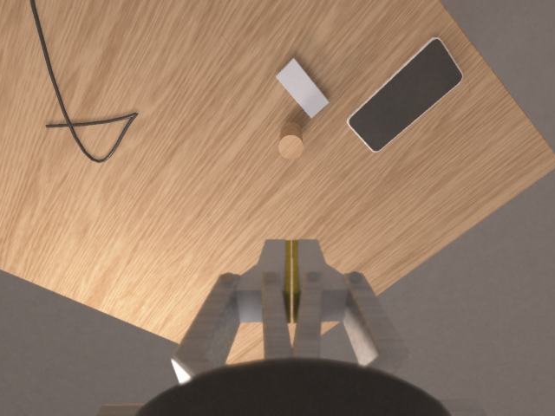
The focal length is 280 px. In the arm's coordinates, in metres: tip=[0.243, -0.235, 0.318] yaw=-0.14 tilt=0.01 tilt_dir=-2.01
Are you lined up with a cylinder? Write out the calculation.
Cylinder: at (290, 140)
Where the gripper would land: (291, 109)
Offset right in the image ≈ -0.001 m
Offset up in the image ≈ -0.024 m
Image right, in the arm's axes = (cos(yaw), sin(yaw)) = (cos(-0.14), sin(-0.14)) = (0.990, -0.140)
Image up, in the arm's axes = (-sin(yaw), cos(yaw)) = (0.140, 0.990)
Move = offset right × image right + offset up × image up = -0.001 × (0.990, -0.140) + (-0.024) × (0.140, 0.990) = (-0.004, -0.024) m
Target = tip + move = (0.243, -0.235) + (-0.004, -0.024) = (0.239, -0.259) m
Distance to move = √((-0.004)² + (-0.024)²) = 0.024 m
Lined up (within 0.02 m)? 0.024 ≥ 0.02, so no
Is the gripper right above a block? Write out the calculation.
Block: at (302, 87)
Where the gripper would land: (291, 109)
Offset right in the image ≈ 0.014 m
Offset up in the image ≈ 0.029 m
Image right, in the arm's axes = (cos(yaw), sin(yaw)) = (cos(-0.14), sin(-0.14)) = (0.990, -0.140)
Image up, in the arm's axes = (-sin(yaw), cos(yaw)) = (0.140, 0.990)
Move = offset right × image right + offset up × image up = 0.014 × (0.990, -0.140) + 0.029 × (0.140, 0.990) = (0.018, 0.027) m
Target = tip + move = (0.243, -0.235) + (0.018, 0.027) = (0.261, -0.208) m
Distance to move = √(0.018² + 0.027²) = 0.032 m
Lined up (within 0.02 m)? 0.032 ≥ 0.02, so no
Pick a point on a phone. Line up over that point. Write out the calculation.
Phone: at (406, 94)
Where the gripper would land: (291, 109)
Offset right in the image ≈ 0.149 m
Offset up in the image ≈ 0.019 m
Image right, in the arm's axes = (cos(yaw), sin(yaw)) = (cos(-0.14), sin(-0.14)) = (0.990, -0.140)
Image up, in the arm's axes = (-sin(yaw), cos(yaw)) = (0.140, 0.990)
Move = offset right × image right + offset up × image up = 0.149 × (0.990, -0.140) + 0.019 × (0.140, 0.990) = (0.150, -0.002) m
Target = tip + move = (0.243, -0.235) + (0.150, -0.002) = (0.393, -0.237) m
Distance to move = √(0.150² + (-0.002)²) = 0.150 m
Lined up already (within 0.02 m)? 0.150 ≥ 0.02, so no
